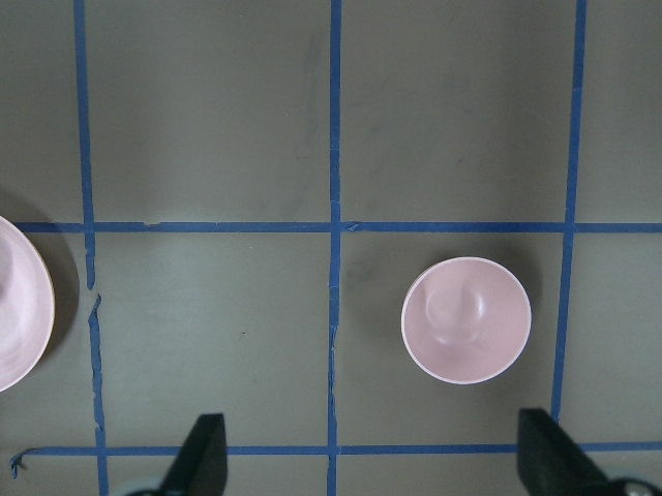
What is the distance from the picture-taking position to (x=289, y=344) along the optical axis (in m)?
0.498

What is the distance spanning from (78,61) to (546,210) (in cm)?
48.0

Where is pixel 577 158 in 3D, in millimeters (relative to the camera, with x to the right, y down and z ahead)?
(245, -91, 478)

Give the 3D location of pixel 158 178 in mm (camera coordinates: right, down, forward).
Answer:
(-170, -70, 472)

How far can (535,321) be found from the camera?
1.650ft

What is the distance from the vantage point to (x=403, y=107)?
0.468 meters

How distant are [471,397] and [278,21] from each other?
42.8 centimetres

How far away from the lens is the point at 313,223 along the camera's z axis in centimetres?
48.1

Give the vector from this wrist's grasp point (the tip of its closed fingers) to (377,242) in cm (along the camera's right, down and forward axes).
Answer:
(3.3, -6.5, 32.6)

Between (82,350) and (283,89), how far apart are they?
336 mm

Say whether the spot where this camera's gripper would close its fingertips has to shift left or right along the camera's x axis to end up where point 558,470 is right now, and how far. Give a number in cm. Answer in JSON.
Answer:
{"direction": "right", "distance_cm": 4.4}

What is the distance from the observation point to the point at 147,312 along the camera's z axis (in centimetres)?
49.0

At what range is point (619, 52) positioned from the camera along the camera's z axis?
1.524 feet

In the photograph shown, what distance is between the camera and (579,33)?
461mm

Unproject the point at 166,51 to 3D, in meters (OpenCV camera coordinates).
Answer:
(-0.158, -0.189, 0.456)

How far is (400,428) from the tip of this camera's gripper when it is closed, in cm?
38.4

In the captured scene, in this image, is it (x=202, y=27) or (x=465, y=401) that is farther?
(x=465, y=401)

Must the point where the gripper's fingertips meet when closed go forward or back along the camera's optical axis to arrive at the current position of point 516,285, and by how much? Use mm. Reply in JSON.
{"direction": "forward", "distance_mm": 296}

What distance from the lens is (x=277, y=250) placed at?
1.587 feet

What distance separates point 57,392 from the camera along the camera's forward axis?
50.0 centimetres

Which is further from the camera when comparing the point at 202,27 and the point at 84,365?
the point at 84,365

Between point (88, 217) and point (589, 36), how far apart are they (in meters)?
0.520

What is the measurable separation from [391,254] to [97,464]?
1.263 ft

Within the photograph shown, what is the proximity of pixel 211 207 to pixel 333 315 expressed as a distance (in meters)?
0.165

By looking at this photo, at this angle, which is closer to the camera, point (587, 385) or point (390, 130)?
point (390, 130)
